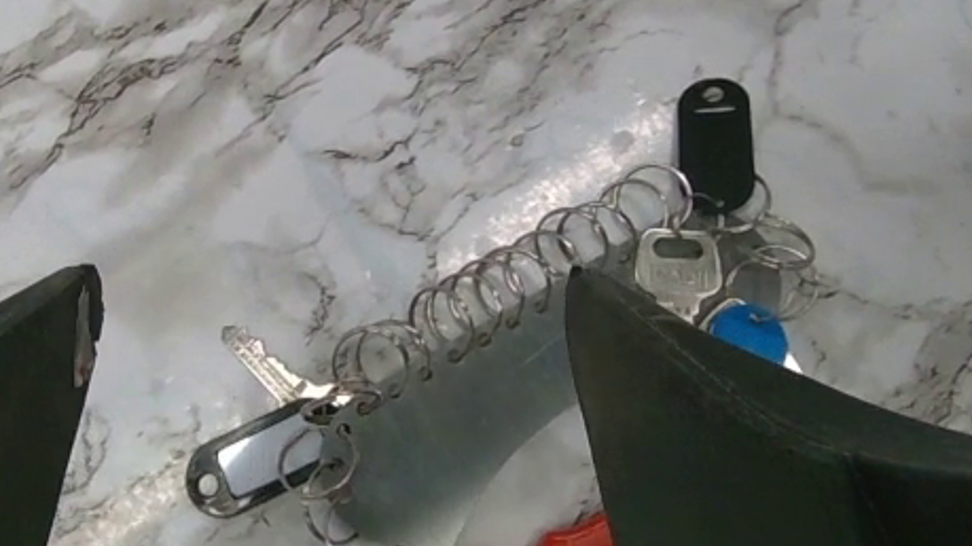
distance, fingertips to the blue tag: 0.15 m
